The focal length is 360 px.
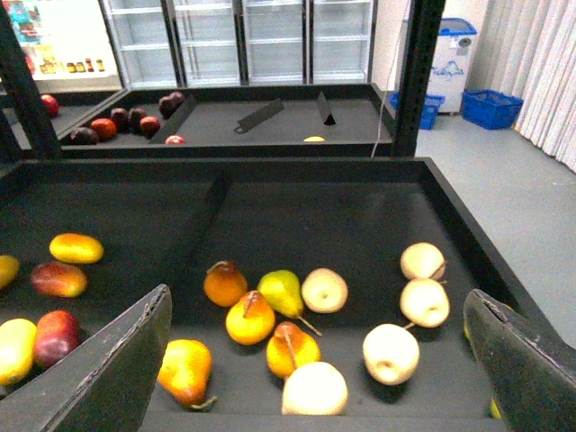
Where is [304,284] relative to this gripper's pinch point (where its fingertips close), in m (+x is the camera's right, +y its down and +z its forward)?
(0.021, 0.089, 0.521)

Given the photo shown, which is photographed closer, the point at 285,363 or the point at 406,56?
the point at 285,363

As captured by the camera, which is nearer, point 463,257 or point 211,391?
point 211,391

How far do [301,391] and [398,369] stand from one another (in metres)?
0.133

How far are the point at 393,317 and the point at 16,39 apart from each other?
1.189 m

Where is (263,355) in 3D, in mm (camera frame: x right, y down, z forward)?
(-38, 208, 547)

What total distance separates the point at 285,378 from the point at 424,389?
191 millimetres

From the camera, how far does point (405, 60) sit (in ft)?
2.900

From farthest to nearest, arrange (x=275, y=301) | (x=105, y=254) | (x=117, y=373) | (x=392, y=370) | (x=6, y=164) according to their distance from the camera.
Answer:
(x=6, y=164), (x=105, y=254), (x=275, y=301), (x=392, y=370), (x=117, y=373)

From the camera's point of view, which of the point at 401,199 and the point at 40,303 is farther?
the point at 401,199

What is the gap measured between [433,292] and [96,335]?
1.869ft

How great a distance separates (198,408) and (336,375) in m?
0.187

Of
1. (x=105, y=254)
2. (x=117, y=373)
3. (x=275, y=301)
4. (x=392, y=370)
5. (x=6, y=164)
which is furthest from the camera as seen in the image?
(x=6, y=164)

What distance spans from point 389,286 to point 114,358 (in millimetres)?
650

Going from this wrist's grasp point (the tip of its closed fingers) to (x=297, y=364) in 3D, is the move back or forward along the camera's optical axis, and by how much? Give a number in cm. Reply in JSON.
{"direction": "forward", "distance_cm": 37.9}

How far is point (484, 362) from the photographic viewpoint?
0.299ft

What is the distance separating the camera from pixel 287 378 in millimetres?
484

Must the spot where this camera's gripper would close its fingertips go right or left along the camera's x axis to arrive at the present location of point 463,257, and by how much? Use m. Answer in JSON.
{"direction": "right", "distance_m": 0.348}

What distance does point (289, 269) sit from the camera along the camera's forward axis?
0.726 meters

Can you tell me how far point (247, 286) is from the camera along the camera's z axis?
68.9cm

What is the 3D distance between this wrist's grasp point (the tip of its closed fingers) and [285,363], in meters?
0.424

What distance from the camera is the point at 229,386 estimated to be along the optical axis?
0.504 meters

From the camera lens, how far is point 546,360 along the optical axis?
2.84 inches

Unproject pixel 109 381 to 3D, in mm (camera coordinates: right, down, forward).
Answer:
(-36, 32, 71)

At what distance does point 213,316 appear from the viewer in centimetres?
62.2

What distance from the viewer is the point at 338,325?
596mm

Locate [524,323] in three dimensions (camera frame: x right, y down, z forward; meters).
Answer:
(0.055, 0.024, 0.083)
